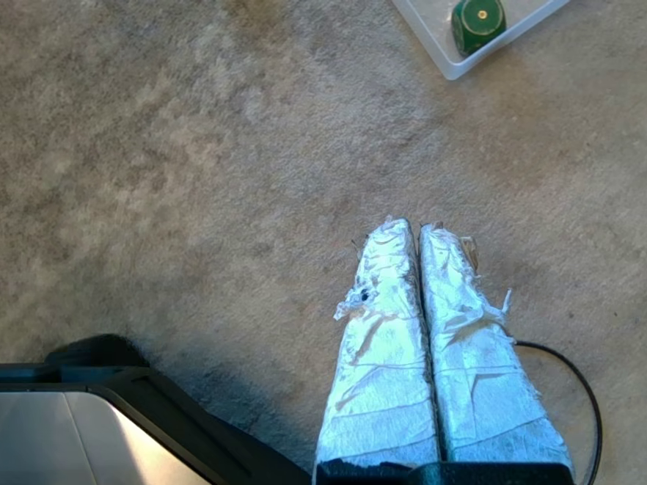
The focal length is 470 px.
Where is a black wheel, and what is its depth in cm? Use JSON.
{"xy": [100, 351], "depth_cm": 50.0}
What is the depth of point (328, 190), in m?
0.568
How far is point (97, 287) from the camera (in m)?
0.584
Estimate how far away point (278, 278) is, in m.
0.573
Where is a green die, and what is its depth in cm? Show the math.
Pixel: (485, 24)
Edge pixels: (453, 29), (506, 22)
Span in pixels = √((506 - 453)² + (29 - 22)²) = 53 px
Real span ≈ 5.7 cm
Distance = focal length × real span / span in pixels = 470 × 5.7 / 53 = 50.5 cm
